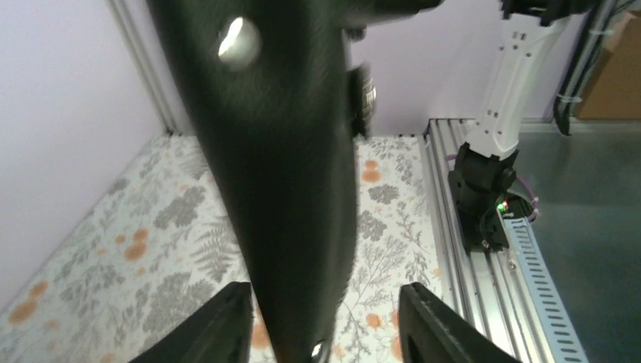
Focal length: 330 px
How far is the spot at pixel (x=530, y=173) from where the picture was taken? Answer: Approximately 68 cm.
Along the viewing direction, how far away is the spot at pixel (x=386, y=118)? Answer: Approximately 87 cm.
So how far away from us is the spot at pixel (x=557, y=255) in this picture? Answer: Approximately 53 cm.
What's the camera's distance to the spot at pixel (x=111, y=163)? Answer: Approximately 76 cm.
